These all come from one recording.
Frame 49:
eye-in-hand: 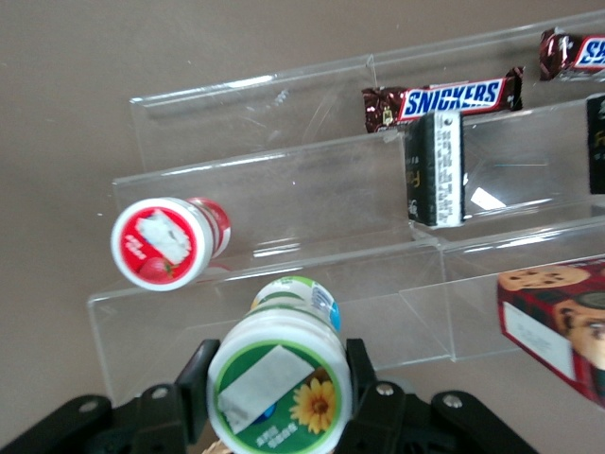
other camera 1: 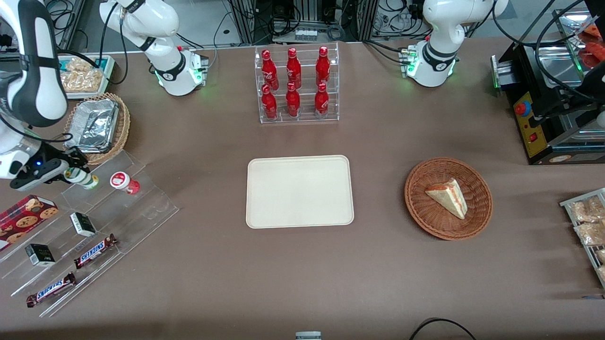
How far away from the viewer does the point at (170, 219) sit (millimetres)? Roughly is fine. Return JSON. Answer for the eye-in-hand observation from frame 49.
{"estimate_mm": 206}
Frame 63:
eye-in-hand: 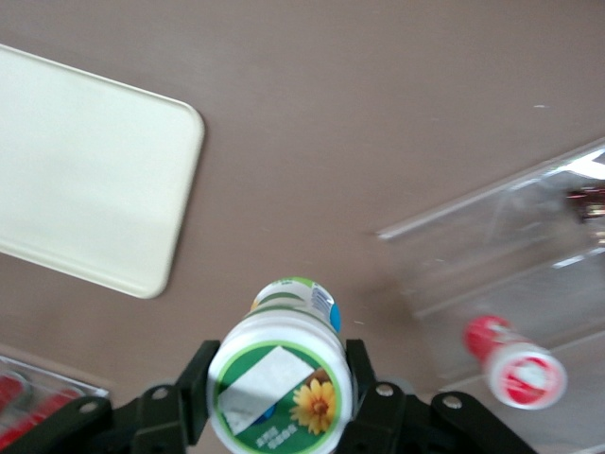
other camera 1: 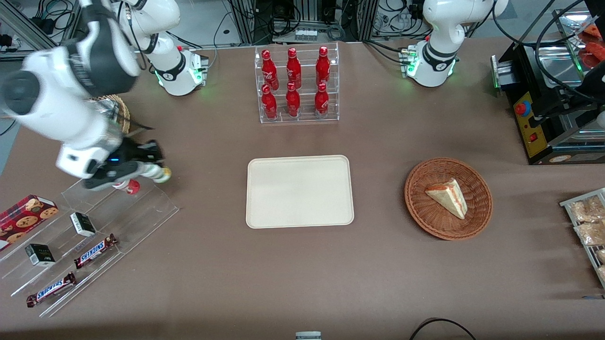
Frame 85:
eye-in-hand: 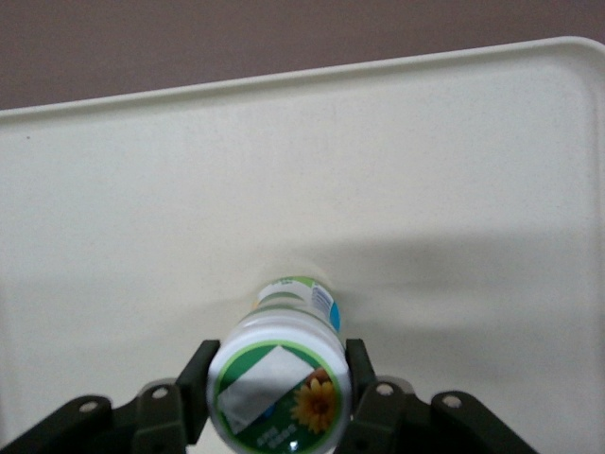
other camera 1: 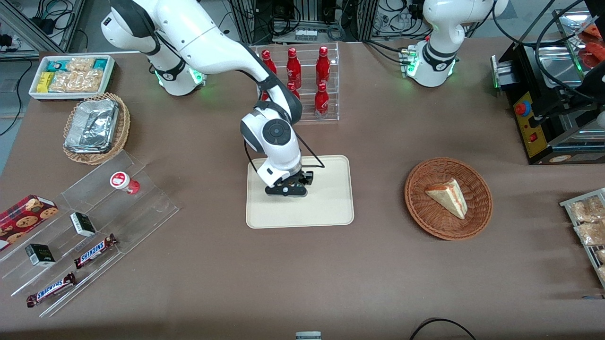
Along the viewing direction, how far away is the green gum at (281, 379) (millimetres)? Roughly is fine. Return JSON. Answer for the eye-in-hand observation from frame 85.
{"estimate_mm": 128}
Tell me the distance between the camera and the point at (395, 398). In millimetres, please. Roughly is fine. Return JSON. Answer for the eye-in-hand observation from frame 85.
{"estimate_mm": 100}
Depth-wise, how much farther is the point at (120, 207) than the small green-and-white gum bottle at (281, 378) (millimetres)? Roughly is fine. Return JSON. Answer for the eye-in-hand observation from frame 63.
{"estimate_mm": 360}
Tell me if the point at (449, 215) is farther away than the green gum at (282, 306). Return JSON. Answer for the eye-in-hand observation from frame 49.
{"estimate": true}
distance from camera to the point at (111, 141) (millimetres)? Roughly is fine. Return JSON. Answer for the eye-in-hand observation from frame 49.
{"estimate_mm": 372}
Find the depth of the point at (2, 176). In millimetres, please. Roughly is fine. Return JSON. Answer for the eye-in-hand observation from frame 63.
{"estimate_mm": 492}
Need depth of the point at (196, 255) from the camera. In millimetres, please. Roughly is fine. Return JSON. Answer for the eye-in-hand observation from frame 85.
{"estimate_mm": 216}
